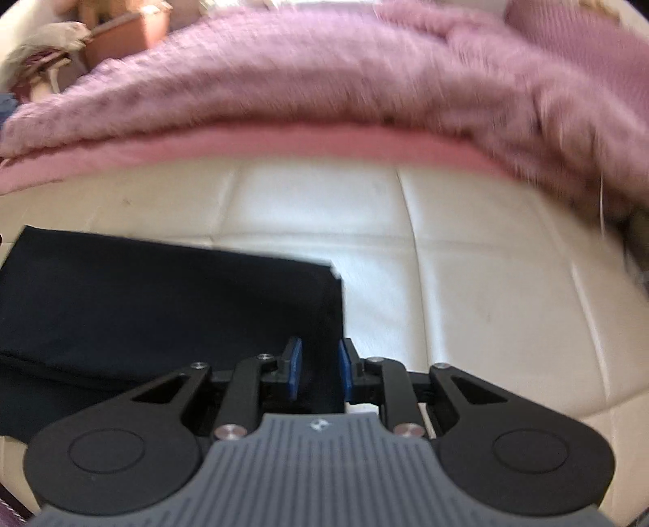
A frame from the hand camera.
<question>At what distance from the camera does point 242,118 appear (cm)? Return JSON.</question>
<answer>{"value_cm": 42.0}</answer>
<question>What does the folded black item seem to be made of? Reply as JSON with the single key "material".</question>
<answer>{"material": "fabric"}</answer>
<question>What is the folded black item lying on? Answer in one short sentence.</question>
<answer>The folded black item is lying on a cream-coloured padded surface.</answer>
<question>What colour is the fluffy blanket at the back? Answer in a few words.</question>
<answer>Dusty pinkish purple</answer>
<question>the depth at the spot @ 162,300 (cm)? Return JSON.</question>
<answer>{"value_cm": 22.4}</answer>
